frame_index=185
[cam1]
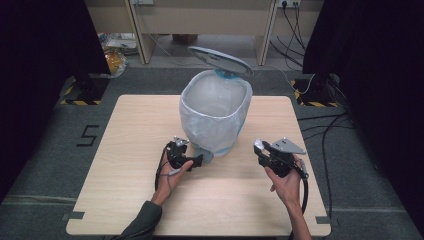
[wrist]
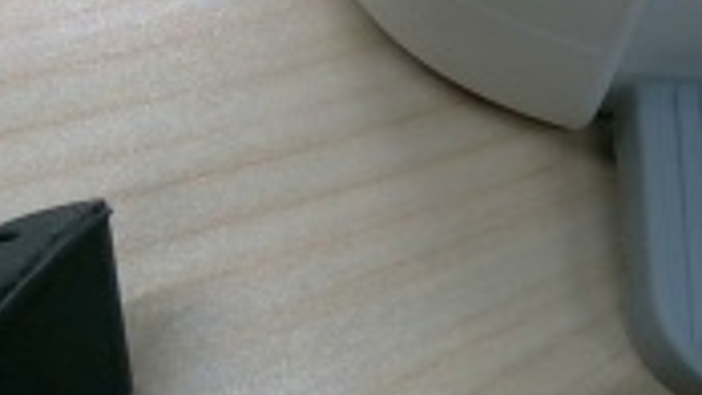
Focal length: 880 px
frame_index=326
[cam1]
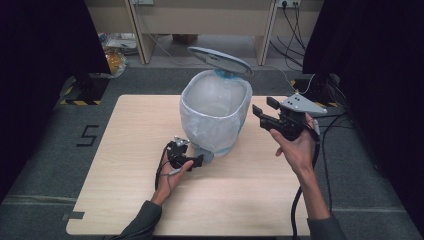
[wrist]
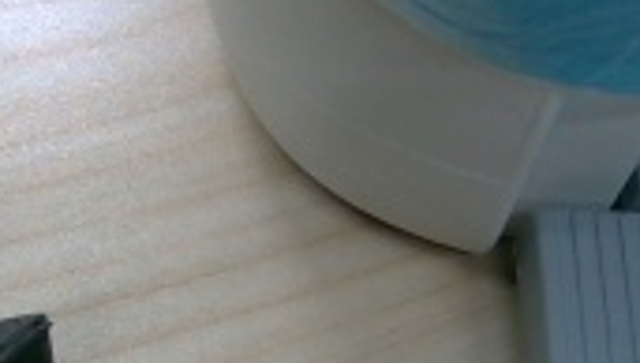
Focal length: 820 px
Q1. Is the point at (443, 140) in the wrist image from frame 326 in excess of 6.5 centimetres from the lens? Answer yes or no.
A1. Yes

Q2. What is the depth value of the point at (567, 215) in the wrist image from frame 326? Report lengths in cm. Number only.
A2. 10.8

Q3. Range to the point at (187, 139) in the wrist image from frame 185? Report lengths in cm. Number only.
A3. 12.1

